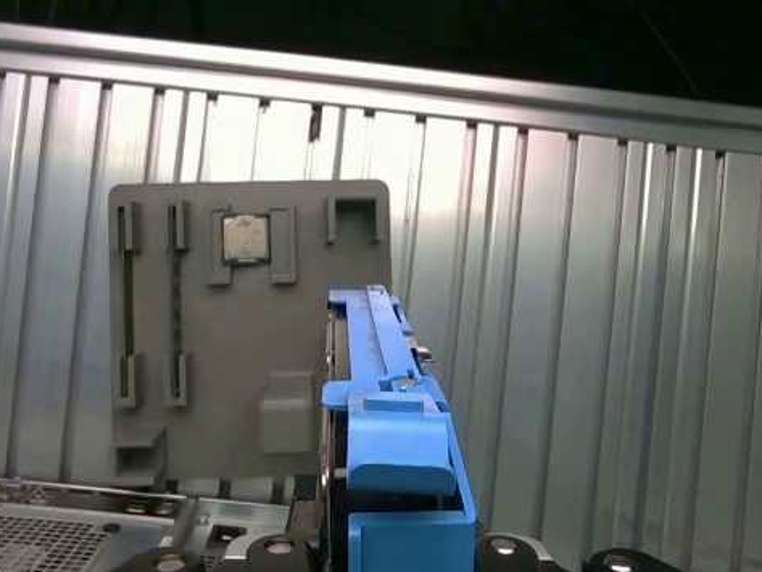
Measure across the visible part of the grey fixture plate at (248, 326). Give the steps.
True size ≈ 23.4 cm
Edge pixels: (250, 182), (250, 497)
Apparent size = 497 − 182 = 315 px
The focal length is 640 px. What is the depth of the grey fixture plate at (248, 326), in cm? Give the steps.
Depth = focal length × true size ÷ apparent size = 640 × 23.4 ÷ 315 = 47.5 cm
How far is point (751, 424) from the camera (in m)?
0.495
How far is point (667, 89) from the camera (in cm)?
137.6
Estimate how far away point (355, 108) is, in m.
0.488
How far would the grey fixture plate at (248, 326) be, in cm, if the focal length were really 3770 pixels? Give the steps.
Depth = focal length × true size ÷ apparent size = 3770 × 23.4 ÷ 315 = 280.1 cm
